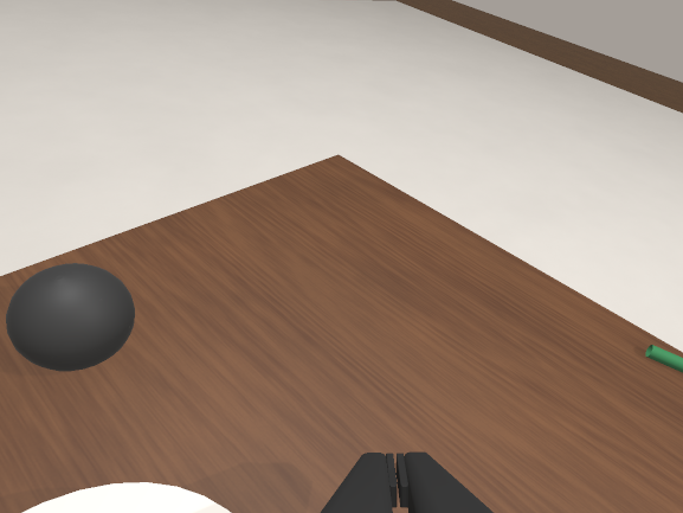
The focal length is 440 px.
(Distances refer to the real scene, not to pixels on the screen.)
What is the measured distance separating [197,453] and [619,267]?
0.268 m

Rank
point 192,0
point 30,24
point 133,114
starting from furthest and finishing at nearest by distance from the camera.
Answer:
1. point 192,0
2. point 30,24
3. point 133,114

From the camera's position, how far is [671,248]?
30.0 cm

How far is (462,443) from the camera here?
16.9 centimetres

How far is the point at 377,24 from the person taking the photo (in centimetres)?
70.6

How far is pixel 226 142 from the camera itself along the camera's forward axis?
13.17 inches

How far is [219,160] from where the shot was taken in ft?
1.028

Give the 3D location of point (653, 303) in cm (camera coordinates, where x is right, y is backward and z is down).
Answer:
(18.7, -25.0, 2.8)

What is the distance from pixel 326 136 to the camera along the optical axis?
365mm

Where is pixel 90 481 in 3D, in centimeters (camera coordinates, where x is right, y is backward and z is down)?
(-8.0, -14.6, 7.3)

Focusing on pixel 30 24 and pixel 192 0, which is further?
pixel 192 0

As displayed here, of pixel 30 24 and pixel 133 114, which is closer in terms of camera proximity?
pixel 133 114

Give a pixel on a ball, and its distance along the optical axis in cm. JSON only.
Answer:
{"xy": [70, 316], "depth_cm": 15.3}

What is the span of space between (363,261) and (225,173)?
12.0 cm

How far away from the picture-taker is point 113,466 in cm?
15.0

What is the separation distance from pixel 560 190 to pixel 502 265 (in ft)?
0.438

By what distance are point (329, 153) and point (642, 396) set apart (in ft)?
0.839

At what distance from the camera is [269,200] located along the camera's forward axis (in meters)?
0.282
